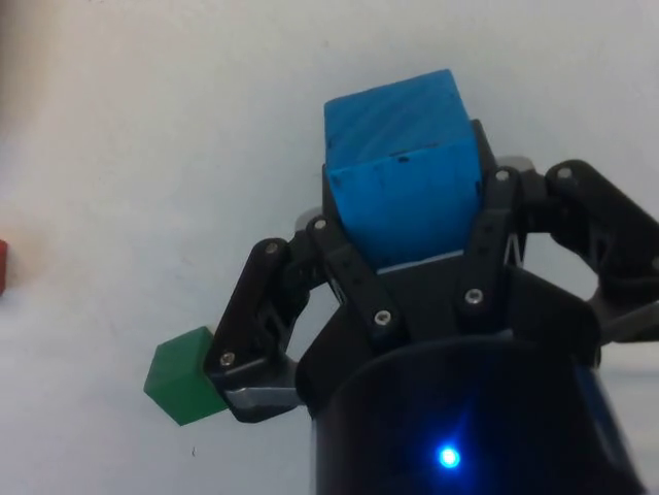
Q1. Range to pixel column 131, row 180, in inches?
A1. 17.1 inches

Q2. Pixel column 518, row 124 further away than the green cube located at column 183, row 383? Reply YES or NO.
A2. NO

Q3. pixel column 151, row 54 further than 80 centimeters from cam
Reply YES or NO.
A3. NO

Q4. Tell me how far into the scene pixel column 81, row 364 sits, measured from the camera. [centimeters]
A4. 54.1 centimeters

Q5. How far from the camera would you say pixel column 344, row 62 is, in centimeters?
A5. 38.4 centimeters

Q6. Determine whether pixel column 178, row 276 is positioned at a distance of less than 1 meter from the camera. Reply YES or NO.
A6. YES

